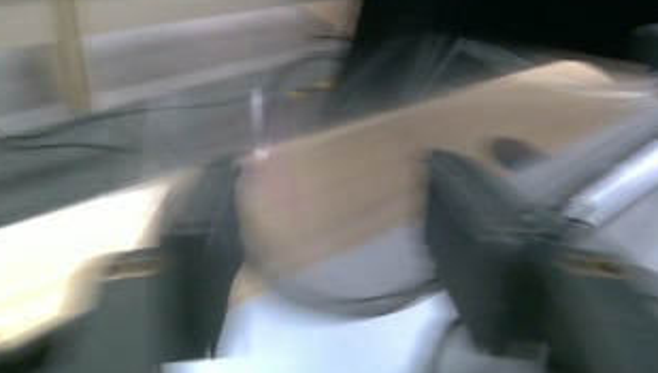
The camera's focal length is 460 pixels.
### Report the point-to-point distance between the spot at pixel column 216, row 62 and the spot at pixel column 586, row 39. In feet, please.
The actual distance between the spot at pixel column 216, row 62 and the spot at pixel column 586, row 39 is close to 3.8 ft.

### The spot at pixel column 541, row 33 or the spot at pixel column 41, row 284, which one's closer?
Of the spot at pixel column 41, row 284 and the spot at pixel column 541, row 33, nearest the camera position is the spot at pixel column 41, row 284.

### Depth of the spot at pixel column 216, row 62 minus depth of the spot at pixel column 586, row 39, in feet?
From the viewpoint, the spot at pixel column 216, row 62 is farther than the spot at pixel column 586, row 39 by approximately 1.4 ft.

